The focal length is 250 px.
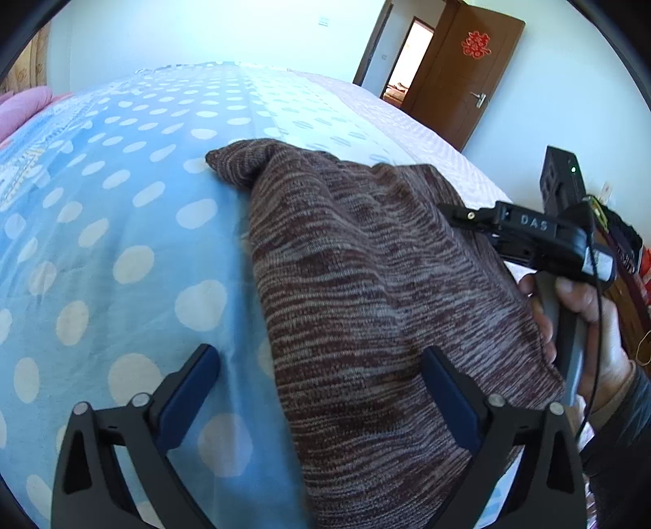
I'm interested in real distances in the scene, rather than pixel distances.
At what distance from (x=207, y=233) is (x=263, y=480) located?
0.435 feet

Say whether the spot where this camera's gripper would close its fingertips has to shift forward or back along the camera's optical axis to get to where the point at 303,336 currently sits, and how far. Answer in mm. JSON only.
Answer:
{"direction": "back", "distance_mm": 37}

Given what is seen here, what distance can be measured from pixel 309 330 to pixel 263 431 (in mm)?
46

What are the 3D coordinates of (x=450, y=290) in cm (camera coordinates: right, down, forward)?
(8.6, 0.9, 14.5)

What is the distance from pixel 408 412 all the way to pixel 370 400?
0.073ft

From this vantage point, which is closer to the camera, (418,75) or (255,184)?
(255,184)

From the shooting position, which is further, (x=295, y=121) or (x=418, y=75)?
(x=418, y=75)

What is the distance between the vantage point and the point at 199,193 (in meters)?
0.158

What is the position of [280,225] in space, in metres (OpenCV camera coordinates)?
(-0.019, -0.025, 0.119)

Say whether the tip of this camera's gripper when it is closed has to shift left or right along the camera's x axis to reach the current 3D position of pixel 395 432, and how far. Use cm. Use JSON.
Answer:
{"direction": "right", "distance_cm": 3.2}

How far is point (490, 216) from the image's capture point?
0.549 ft

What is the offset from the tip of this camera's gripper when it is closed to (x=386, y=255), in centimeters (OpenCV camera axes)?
(4.1, -4.8, 1.5)

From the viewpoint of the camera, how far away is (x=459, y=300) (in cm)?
14.2

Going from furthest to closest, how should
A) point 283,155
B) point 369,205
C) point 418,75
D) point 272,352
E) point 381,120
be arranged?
point 418,75, point 381,120, point 369,205, point 283,155, point 272,352

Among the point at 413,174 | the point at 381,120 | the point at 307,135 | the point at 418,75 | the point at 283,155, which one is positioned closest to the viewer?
the point at 283,155

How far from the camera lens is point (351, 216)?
152 millimetres

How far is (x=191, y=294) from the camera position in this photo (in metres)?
0.113

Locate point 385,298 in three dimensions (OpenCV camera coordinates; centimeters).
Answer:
(3.1, 1.0, 11.2)

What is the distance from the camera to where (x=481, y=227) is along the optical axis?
176 millimetres

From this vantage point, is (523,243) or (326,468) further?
(523,243)

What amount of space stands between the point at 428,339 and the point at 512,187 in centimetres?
218.2

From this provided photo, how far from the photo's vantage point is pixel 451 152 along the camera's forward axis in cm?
48.9

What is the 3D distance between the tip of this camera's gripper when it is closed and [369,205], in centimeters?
9.7

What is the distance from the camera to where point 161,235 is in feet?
0.424

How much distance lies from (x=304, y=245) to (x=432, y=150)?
0.458 metres

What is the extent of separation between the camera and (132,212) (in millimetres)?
133

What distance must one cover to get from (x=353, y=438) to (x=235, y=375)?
5.4 cm
